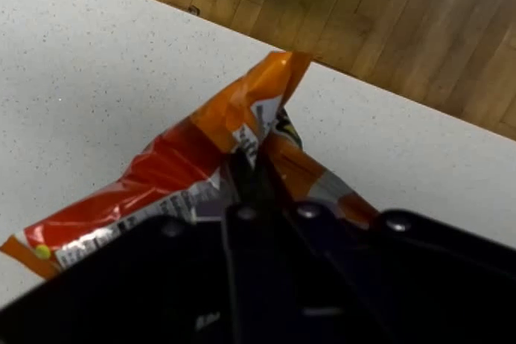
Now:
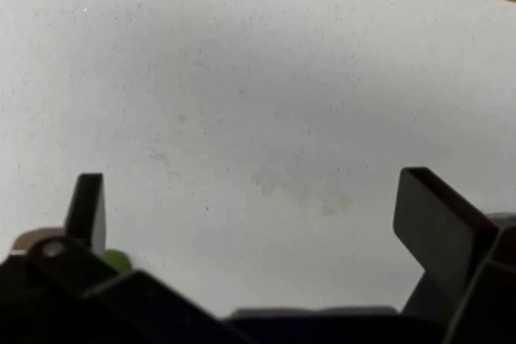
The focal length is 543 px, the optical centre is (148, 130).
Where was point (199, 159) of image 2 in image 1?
hidden
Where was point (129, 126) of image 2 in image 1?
hidden
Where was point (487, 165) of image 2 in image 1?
hidden
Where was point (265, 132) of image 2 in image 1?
hidden
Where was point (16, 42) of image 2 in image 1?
out of view
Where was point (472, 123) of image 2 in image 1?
hidden
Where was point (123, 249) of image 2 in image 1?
out of view
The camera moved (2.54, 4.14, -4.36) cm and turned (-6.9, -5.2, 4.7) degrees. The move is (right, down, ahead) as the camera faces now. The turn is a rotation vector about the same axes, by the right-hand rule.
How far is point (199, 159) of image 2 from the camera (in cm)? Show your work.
Same point in image 1: hidden, so can't triangulate
Depth ≈ 69.9 cm
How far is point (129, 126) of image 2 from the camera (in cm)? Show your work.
Same point in image 1: hidden, so can't triangulate
Depth ≈ 68.1 cm
